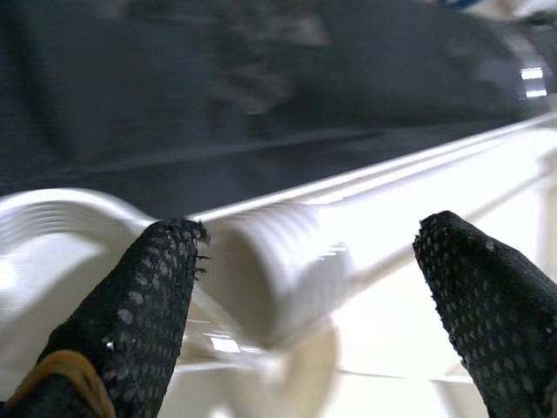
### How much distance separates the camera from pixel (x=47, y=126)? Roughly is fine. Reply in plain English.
The camera is 131 mm from pixel (x=47, y=126).

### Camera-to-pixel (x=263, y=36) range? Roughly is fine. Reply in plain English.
207 mm, roughly.

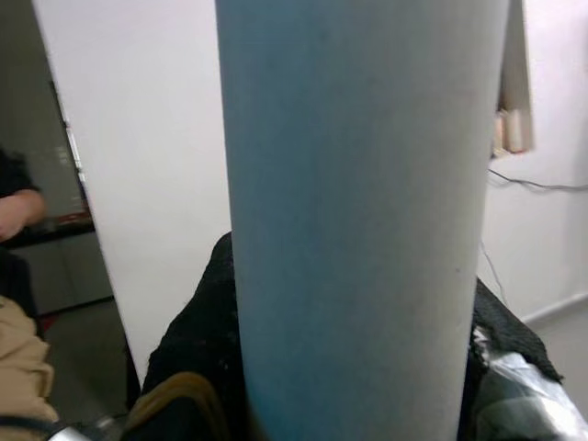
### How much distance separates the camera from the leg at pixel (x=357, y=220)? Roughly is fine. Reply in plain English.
The camera is 51 mm from the leg at pixel (x=357, y=220).

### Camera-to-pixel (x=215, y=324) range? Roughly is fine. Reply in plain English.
63 mm, roughly.

